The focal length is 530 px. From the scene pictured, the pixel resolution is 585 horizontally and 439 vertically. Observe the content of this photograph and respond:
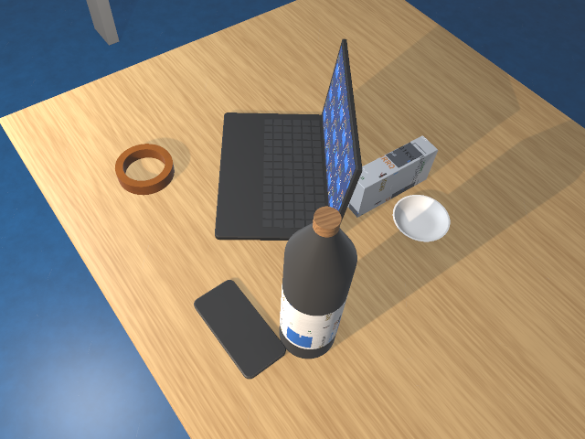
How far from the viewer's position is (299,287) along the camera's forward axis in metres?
0.623

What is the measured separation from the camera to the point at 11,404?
56.49 inches

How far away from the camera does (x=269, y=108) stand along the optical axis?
1101 mm

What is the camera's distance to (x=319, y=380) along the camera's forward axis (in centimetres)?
77.9

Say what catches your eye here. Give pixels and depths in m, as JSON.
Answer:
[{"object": "phone", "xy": [239, 328], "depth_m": 0.811}, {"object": "laptop", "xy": [288, 165], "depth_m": 0.997}, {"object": "bottle", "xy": [315, 284], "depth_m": 0.605}]

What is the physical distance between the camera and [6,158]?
75.71 inches

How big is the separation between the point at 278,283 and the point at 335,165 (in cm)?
22.4

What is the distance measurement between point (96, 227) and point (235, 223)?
24.1 cm

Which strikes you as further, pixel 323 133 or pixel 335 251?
pixel 323 133

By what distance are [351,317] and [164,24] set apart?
201.7 centimetres

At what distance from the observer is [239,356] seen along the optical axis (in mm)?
786

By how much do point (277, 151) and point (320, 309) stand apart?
0.440 metres

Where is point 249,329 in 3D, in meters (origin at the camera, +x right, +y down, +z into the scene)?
(-0.065, 0.170, 0.811)

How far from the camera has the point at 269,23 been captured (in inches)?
49.86

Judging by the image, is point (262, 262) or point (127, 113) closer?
point (262, 262)

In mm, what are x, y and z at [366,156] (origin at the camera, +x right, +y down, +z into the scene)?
(147, -123, 1036)

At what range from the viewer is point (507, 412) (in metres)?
0.766

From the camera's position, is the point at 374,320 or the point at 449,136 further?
the point at 449,136
